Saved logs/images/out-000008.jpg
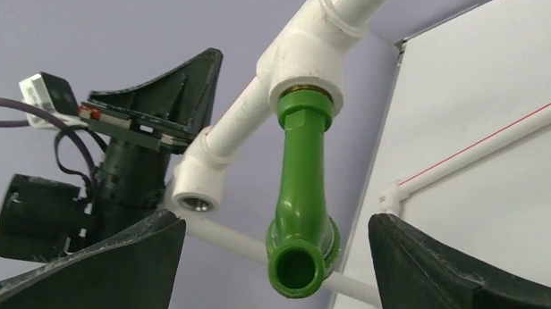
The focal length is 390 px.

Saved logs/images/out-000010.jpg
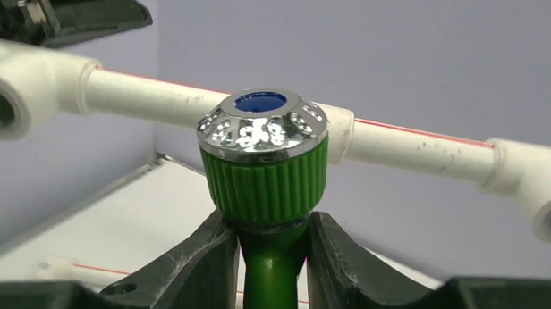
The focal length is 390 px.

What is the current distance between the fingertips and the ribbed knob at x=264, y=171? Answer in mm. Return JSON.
{"value_mm": 54}

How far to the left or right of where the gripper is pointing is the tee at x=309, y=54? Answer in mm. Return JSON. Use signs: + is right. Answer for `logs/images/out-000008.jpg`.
{"right_mm": 16}

